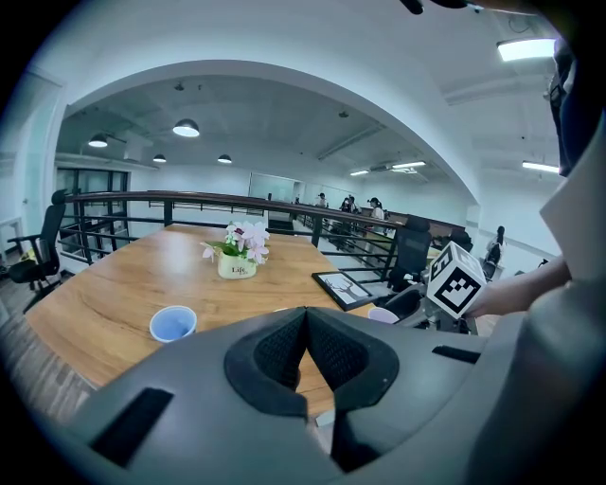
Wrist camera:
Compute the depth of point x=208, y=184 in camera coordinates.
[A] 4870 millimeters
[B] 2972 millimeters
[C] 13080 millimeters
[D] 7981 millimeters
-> [A] 4870 millimeters
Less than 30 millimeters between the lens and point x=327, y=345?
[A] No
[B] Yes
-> [A] No
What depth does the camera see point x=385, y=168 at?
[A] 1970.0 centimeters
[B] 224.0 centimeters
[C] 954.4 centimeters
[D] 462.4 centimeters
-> [D] 462.4 centimeters
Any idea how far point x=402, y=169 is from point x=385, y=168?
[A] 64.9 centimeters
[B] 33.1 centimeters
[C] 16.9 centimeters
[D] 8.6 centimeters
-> [A] 64.9 centimeters
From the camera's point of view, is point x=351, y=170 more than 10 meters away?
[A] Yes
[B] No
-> [B] No
